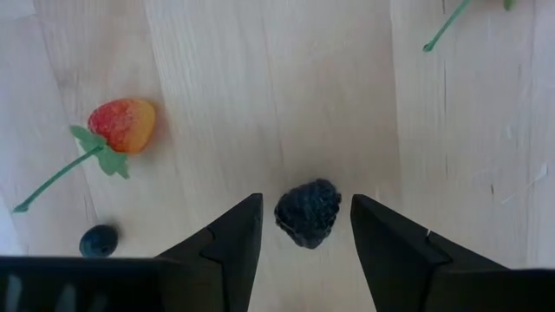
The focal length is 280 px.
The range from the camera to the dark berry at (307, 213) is 11 centimetres.
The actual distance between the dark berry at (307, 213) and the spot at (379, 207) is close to 3 centimetres.
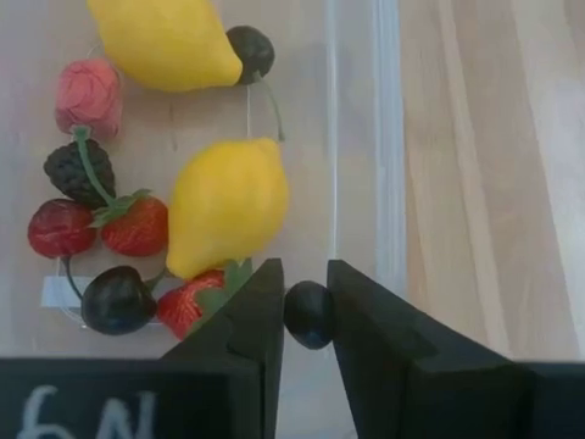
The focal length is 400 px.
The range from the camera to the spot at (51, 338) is 15 centimetres.
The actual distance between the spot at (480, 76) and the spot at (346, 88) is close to 10 centimetres.
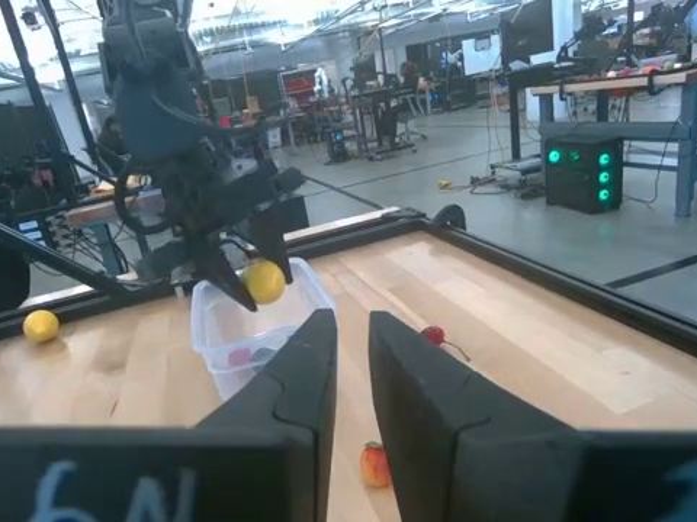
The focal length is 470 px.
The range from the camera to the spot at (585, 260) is 268 centimetres.
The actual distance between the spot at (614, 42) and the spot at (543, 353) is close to 346 centimetres.
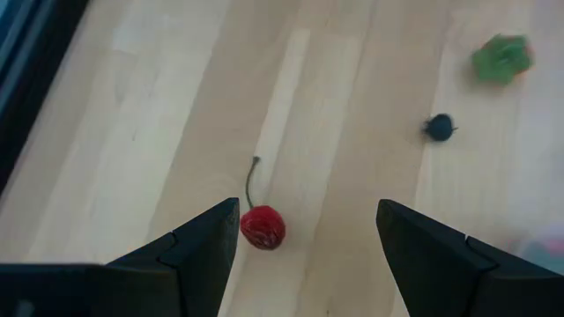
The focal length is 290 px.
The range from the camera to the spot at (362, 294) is 15 centimetres.
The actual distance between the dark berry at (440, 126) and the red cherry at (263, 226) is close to 11 centimetres.
